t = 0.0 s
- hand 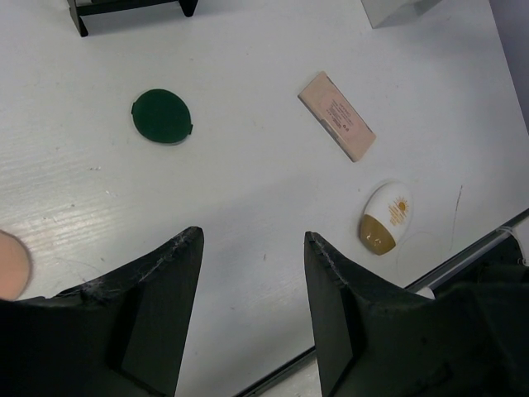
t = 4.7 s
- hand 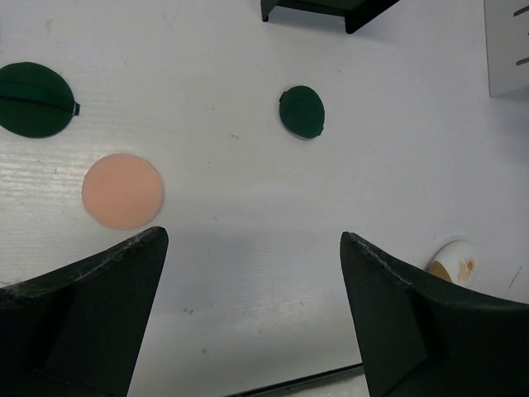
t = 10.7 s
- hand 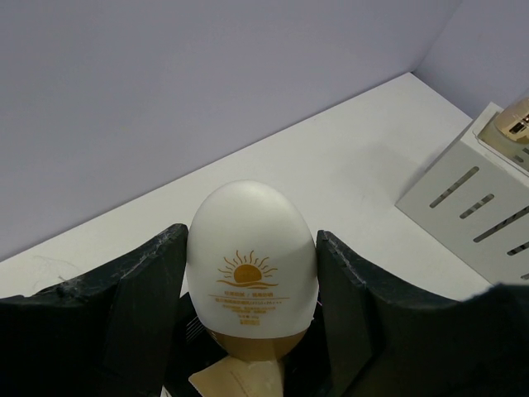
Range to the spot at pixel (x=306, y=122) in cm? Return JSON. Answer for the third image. {"result_cm": 48.8}
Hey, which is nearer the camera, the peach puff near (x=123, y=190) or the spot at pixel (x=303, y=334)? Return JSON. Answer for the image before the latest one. {"result": "peach puff near (x=123, y=190)"}
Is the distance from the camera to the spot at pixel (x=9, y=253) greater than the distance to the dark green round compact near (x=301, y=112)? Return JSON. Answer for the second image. {"result": false}
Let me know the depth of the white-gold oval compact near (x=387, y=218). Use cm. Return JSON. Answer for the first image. {"result_cm": 37.2}
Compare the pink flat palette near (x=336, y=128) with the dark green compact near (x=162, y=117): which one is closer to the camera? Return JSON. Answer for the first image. {"result": "dark green compact"}
